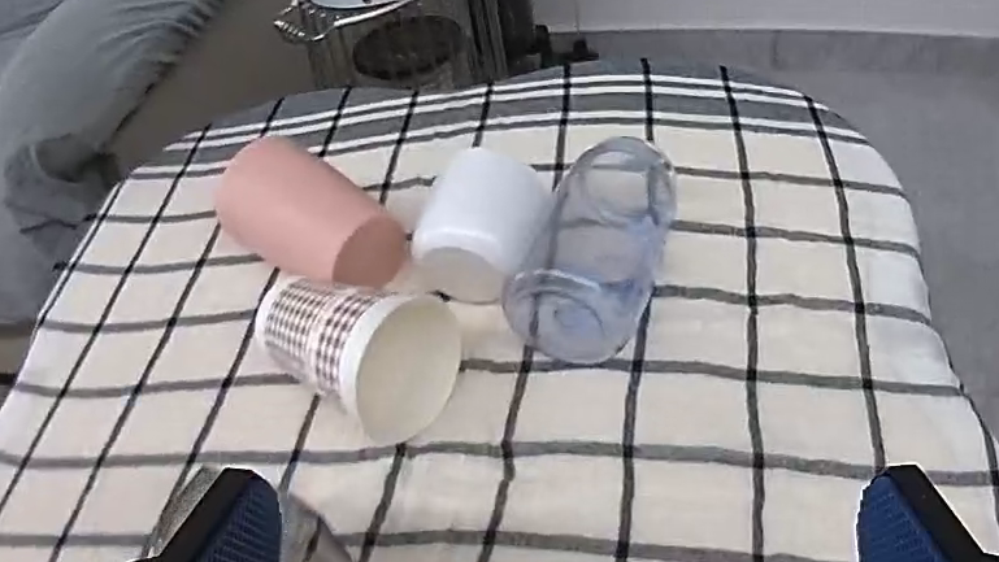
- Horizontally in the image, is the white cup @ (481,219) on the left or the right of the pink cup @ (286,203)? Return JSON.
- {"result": "right"}
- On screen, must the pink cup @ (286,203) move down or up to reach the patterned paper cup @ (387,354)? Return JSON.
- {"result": "down"}
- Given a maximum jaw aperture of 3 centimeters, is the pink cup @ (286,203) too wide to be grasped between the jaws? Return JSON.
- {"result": true}
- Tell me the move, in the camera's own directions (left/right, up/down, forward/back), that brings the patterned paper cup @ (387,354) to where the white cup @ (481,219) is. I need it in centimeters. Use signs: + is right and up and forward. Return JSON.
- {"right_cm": 3.7, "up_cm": 6.4, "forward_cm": 5.6}
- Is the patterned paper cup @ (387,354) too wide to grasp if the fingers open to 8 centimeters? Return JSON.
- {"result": false}
